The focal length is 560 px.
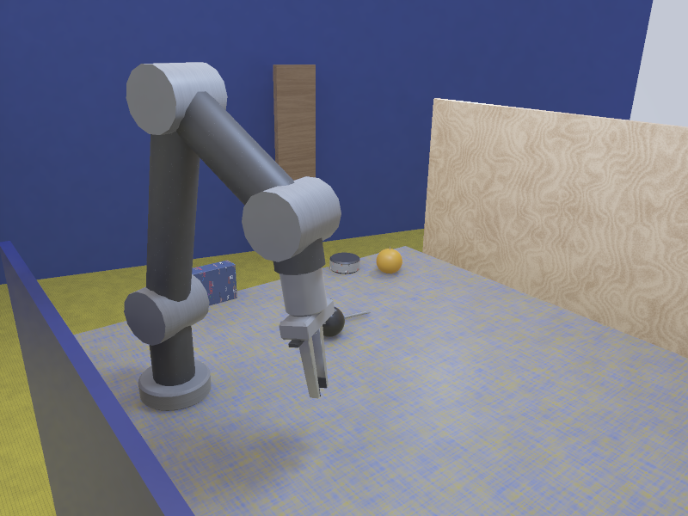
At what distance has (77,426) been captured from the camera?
0.750m

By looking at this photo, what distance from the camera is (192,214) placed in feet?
2.853

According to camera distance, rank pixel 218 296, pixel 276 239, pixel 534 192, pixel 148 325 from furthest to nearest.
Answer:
pixel 534 192
pixel 218 296
pixel 148 325
pixel 276 239

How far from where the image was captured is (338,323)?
1.188 meters

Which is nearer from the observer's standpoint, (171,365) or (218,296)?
(171,365)

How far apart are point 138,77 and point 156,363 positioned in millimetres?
471

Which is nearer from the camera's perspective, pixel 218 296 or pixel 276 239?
pixel 276 239

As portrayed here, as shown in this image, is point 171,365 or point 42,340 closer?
point 42,340

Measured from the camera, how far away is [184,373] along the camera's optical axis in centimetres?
97.7

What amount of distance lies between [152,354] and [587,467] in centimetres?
72.2

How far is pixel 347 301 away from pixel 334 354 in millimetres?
256

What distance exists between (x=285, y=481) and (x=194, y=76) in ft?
1.928

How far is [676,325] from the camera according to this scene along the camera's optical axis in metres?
1.257

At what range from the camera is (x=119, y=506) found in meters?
0.624

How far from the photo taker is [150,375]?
3.292ft

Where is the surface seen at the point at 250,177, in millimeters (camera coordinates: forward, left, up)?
(744, 123, 106)

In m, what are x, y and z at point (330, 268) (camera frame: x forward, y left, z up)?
(1.568, 0.037, -0.030)

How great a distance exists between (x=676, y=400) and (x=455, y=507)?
20.48 inches

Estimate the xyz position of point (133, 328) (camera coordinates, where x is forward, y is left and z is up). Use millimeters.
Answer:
(939, 351, -117)

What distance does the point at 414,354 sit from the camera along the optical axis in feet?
3.788

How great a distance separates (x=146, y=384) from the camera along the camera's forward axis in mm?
976

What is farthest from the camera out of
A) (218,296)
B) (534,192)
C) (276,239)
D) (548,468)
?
(534,192)

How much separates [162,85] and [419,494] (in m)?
0.663
